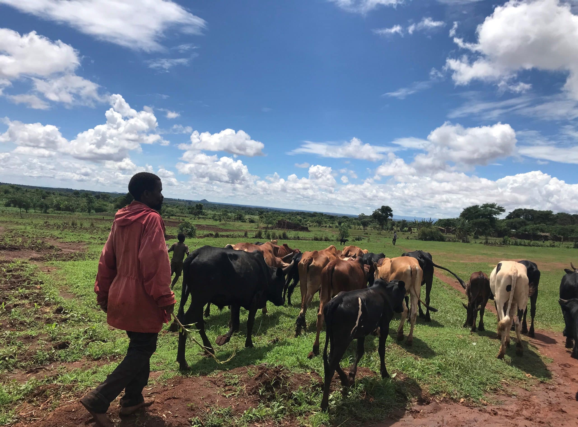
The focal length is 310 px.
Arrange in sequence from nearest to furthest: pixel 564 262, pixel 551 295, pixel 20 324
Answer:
pixel 20 324
pixel 551 295
pixel 564 262

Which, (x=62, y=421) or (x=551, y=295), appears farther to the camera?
(x=551, y=295)

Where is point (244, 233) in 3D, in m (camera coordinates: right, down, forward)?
(-5.75, 2.56, 40.38)

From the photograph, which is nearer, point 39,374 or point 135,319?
point 135,319

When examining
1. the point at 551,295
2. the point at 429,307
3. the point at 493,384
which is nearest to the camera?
the point at 493,384

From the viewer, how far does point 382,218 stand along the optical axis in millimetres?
69375

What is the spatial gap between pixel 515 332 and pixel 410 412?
20.7 ft

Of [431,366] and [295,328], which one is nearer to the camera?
[431,366]

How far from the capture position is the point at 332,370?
4762 millimetres

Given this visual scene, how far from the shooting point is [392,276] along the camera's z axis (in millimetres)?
8305

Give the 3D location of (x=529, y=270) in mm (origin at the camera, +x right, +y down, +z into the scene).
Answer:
(7126, 1692, 9336)

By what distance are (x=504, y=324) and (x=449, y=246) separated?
38.2m

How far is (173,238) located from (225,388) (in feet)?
87.9

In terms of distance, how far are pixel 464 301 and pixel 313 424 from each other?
1172 cm

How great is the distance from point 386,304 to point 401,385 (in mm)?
1365

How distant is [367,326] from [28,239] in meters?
25.5

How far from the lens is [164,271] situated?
367cm

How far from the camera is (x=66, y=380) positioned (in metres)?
4.79

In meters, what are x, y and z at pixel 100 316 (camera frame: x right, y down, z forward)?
(-4.96, 2.72, 8.27)

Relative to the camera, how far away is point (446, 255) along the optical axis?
3048 centimetres

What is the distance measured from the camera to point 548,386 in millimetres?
6031

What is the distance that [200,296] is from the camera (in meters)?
6.04

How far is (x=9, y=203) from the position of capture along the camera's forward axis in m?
59.9
